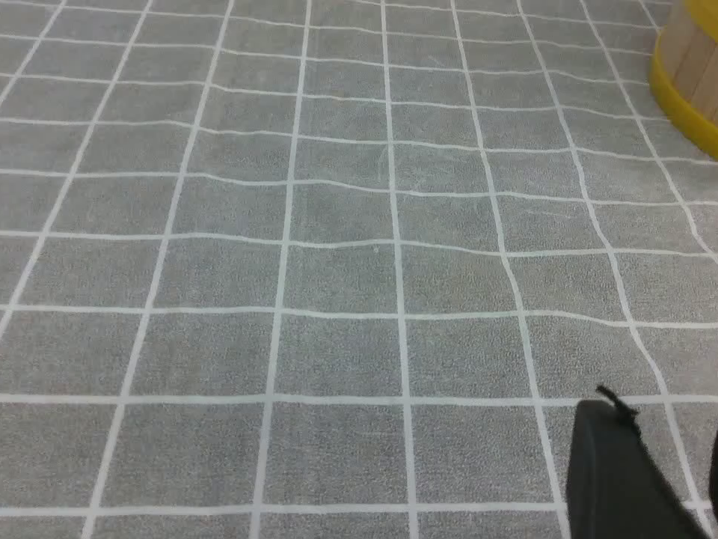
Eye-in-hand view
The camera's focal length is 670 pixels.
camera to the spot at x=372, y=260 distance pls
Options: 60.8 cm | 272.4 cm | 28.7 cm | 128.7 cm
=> 28.7 cm
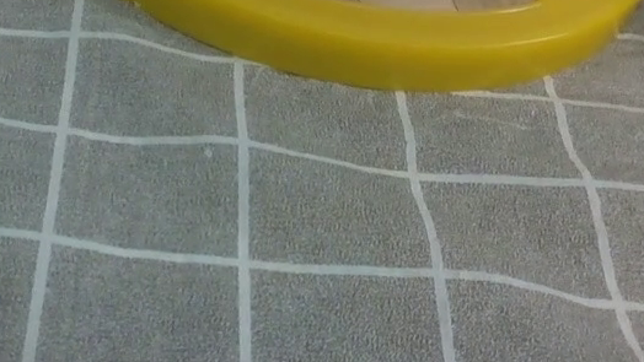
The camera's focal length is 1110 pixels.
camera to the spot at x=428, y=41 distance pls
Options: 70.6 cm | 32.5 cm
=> 32.5 cm
